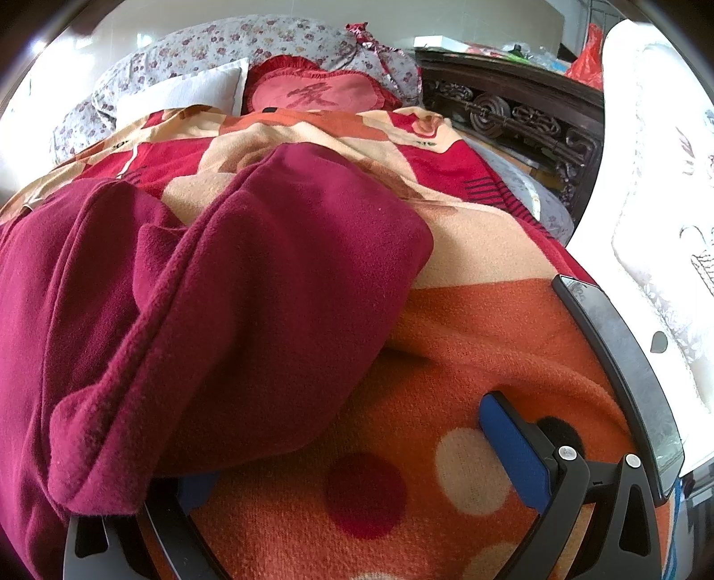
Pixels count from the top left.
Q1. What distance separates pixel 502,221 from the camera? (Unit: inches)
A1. around 7.2 in

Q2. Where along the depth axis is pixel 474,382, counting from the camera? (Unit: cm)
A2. around 10.7 cm

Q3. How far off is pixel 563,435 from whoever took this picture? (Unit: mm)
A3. around 88 mm

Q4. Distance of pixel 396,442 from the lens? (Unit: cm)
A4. around 9.3 cm

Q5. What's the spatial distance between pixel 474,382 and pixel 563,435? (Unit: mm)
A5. around 51 mm

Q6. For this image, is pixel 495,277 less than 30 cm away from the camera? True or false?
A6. true

